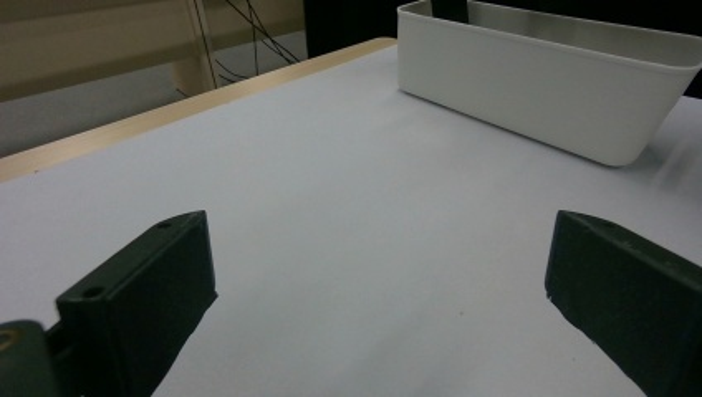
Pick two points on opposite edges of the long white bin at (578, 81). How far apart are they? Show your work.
Physical size ≈ 25.9 cm
Edges: (400, 61), (673, 104)
Apparent size = √((673 - 400)² + (104 - 61)²) = 276 px
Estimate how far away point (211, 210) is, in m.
0.29
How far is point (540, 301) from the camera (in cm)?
22.3
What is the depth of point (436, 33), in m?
0.38
